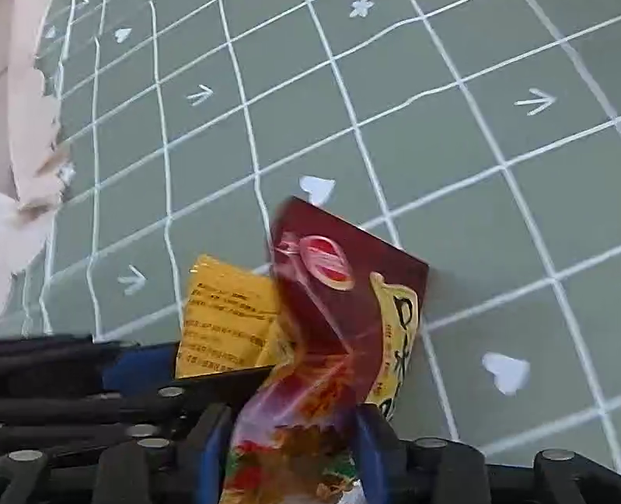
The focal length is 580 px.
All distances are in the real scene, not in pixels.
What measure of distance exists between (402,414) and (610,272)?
89mm

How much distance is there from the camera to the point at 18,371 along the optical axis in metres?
0.192

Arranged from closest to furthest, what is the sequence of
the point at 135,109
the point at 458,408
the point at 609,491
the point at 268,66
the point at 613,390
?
1. the point at 609,491
2. the point at 613,390
3. the point at 458,408
4. the point at 268,66
5. the point at 135,109

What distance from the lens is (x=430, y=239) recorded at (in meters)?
0.219

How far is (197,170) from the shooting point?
28.8cm

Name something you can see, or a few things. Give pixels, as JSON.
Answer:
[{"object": "red snack pouch", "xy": [336, 330]}]

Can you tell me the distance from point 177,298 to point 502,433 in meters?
0.155

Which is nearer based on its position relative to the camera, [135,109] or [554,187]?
[554,187]

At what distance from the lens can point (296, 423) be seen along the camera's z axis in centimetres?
14.0

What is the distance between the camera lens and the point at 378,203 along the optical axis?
0.770 feet

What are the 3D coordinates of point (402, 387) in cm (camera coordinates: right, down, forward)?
(3.3, 4.8, 20.1)

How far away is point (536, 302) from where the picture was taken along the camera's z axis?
7.54 inches

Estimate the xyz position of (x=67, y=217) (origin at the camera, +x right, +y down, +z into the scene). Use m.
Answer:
(-0.144, -0.021, 0.323)

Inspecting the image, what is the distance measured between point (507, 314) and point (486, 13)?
146mm

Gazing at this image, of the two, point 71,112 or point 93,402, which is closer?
point 93,402

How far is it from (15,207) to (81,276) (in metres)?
0.088

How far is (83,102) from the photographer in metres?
0.363

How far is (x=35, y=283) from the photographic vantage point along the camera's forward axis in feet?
1.028
